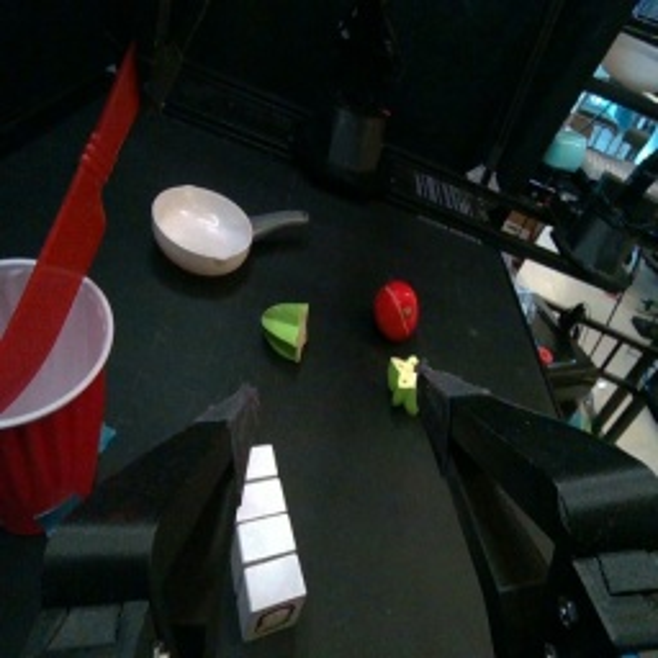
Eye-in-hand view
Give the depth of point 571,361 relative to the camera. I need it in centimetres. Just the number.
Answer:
102.7
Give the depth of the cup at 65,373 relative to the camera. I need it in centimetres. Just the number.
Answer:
28.6
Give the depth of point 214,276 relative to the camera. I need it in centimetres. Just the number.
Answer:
48.9
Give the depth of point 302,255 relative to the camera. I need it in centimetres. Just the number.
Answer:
57.1
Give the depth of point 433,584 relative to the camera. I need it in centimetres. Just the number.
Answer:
34.4
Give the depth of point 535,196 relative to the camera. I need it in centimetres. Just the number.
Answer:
98.4
